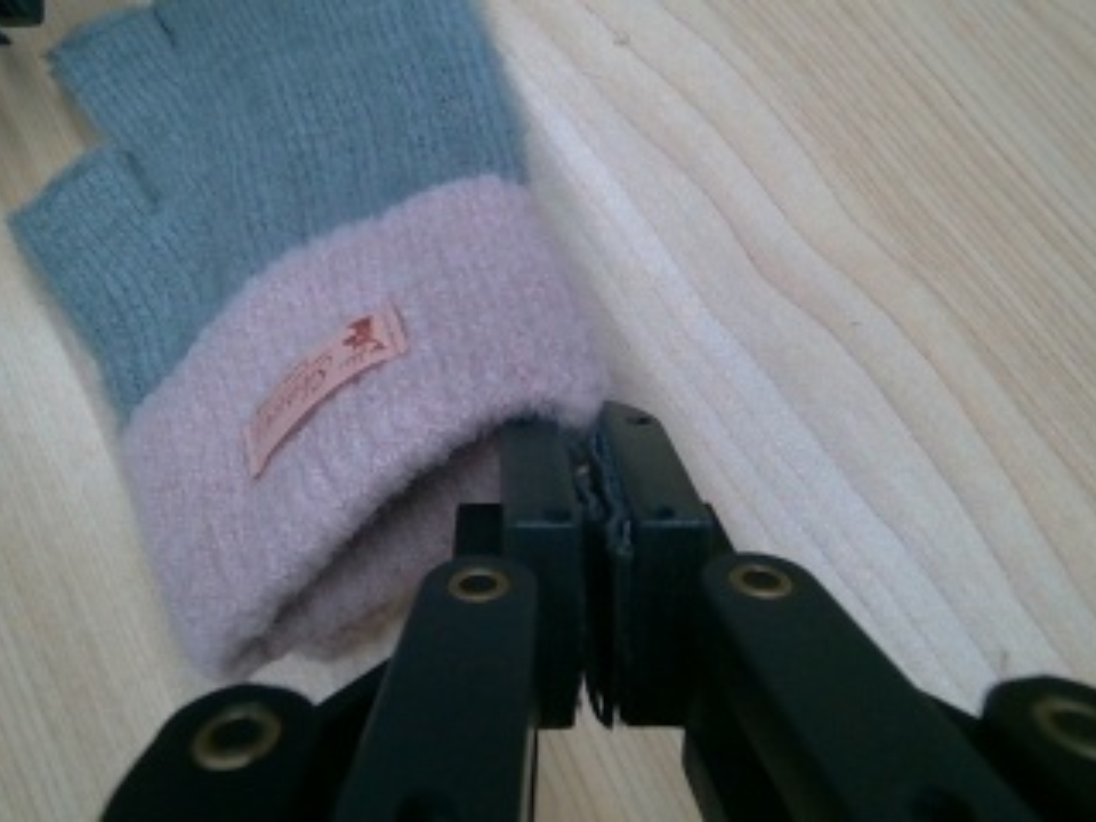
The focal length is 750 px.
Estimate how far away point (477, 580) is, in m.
0.072
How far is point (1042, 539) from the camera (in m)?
0.158
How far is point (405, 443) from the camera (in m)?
0.101
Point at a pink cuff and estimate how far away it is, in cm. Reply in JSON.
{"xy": [292, 549], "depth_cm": 10.3}
